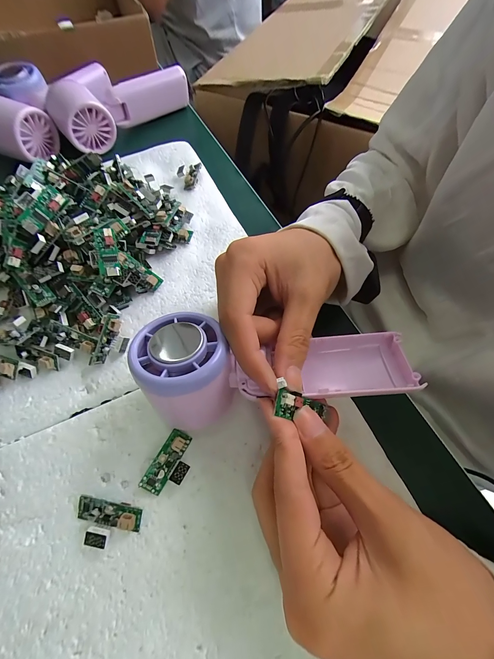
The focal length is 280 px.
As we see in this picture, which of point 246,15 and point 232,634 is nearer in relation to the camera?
point 232,634

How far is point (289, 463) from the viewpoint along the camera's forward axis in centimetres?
13.3

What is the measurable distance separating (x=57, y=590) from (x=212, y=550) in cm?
8.6

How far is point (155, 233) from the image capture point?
9.97 inches

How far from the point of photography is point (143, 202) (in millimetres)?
248

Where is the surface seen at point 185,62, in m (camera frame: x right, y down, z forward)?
(-0.154, -0.667, 0.714)

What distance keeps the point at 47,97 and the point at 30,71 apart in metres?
0.038

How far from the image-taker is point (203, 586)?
15.5 cm

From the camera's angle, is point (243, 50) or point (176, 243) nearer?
point (176, 243)

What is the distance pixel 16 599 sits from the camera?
0.502 ft

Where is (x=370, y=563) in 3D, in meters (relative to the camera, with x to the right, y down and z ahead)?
(0.049, 0.093, 0.111)

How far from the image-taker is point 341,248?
0.658 feet

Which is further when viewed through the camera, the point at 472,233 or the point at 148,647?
the point at 472,233

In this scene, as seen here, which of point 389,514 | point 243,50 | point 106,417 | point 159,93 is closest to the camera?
point 389,514

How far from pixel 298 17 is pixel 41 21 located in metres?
0.455

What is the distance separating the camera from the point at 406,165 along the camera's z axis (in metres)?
0.285

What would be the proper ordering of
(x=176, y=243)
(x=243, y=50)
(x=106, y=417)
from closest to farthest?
1. (x=106, y=417)
2. (x=176, y=243)
3. (x=243, y=50)

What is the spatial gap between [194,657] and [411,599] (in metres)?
0.120

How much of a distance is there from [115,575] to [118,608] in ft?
0.049

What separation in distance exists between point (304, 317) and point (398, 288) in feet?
0.689

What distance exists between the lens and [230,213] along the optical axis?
29.1 centimetres

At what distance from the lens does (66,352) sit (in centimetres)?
20.7

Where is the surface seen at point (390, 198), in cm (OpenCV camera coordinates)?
(14.3, -13.1, 28.2)
